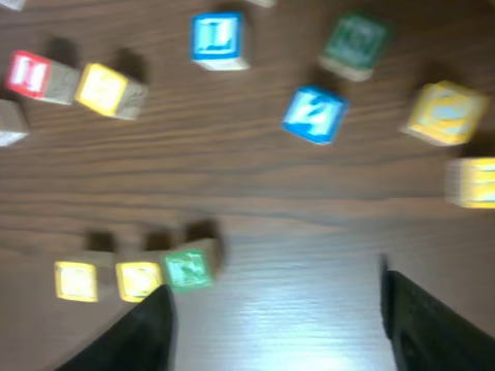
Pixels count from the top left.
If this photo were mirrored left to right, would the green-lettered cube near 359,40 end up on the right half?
no
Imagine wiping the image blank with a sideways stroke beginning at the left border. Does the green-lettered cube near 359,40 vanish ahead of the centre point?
no
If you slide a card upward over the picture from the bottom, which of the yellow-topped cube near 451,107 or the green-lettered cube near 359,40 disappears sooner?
the yellow-topped cube
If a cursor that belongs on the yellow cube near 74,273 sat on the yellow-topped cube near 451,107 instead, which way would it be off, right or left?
right
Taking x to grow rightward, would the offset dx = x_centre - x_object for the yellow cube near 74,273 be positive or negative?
positive
